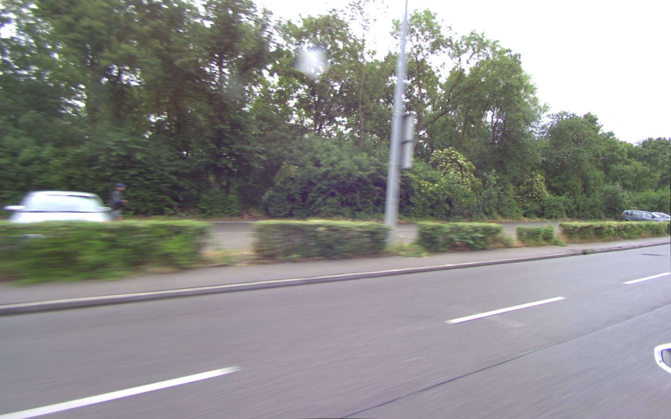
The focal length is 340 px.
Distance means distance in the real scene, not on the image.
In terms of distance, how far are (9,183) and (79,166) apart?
10.3ft

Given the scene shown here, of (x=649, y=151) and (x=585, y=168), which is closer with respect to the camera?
(x=585, y=168)

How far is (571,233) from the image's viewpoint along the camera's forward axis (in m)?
16.8

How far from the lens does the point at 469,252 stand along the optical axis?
36.3 feet

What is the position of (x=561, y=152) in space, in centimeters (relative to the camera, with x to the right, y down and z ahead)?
(3077, -793, 4741)

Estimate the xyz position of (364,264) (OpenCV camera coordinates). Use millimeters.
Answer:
(647, 1242, 8408)

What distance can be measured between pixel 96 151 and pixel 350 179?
50.4ft

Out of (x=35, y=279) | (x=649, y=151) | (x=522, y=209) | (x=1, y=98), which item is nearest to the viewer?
(x=35, y=279)

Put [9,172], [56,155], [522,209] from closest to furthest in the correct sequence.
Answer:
[9,172]
[56,155]
[522,209]

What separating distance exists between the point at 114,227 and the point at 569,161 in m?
56.6

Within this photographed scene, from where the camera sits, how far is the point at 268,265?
7905 mm

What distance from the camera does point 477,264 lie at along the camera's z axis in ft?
32.1

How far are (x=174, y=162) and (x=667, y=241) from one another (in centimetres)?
2984

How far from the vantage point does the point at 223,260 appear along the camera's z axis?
25.4ft

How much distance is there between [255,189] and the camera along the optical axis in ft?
97.9

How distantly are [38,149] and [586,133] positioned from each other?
61.7 m

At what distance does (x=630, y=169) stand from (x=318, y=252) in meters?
67.2

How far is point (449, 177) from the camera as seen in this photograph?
29654 mm

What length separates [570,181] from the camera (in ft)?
155

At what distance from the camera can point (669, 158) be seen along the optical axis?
180ft

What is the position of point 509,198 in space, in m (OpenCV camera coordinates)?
(19.06, -1.49, 38.35)

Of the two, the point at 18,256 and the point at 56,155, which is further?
the point at 56,155
